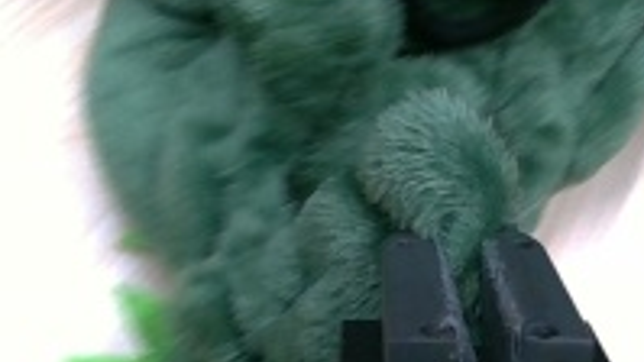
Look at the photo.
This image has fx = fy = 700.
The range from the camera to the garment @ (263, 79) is 17.2 centimetres.
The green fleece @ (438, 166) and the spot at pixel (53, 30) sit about 13.6 centimetres from each other.
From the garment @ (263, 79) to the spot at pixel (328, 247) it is 4.6 centimetres.
